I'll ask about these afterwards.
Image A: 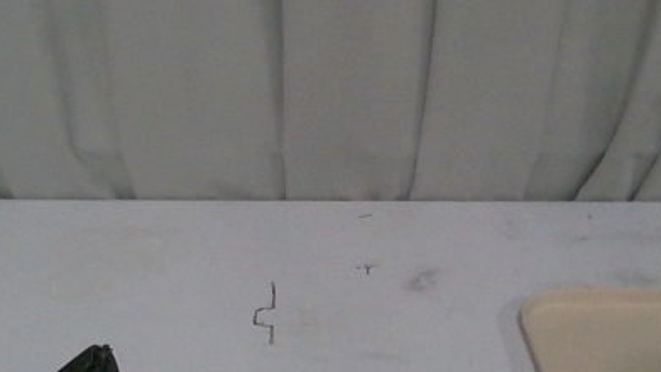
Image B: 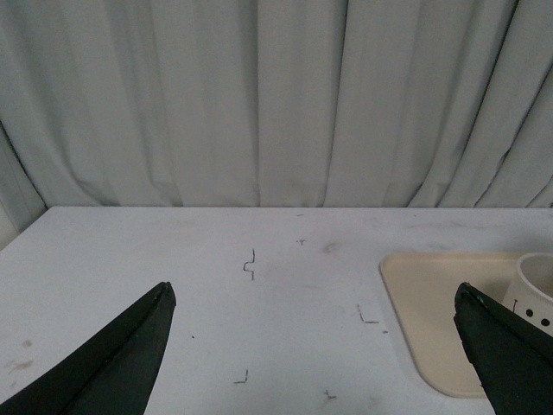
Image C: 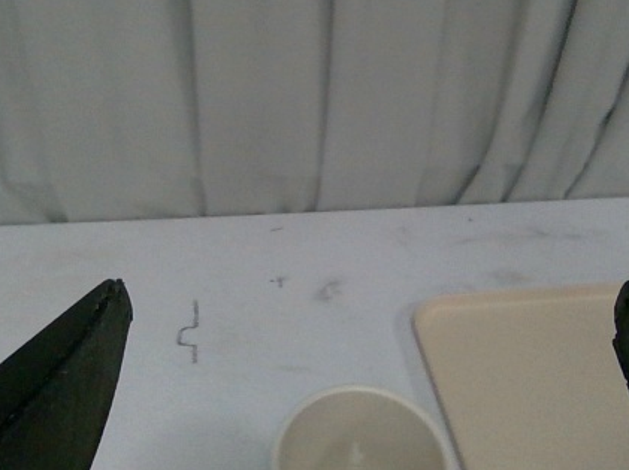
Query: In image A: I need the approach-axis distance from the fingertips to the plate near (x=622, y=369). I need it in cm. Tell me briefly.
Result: The plate near (x=622, y=369): 26 cm.
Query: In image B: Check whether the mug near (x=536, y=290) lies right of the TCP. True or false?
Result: True
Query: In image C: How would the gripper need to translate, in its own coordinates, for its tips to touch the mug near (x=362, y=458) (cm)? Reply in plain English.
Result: Should be 3 cm to the right, 28 cm down and 15 cm forward.
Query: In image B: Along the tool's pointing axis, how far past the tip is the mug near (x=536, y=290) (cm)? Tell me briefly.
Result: 18 cm in the pointing direction.
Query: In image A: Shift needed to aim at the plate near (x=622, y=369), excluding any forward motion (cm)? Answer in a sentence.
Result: That's 20 cm to the right and 25 cm down.
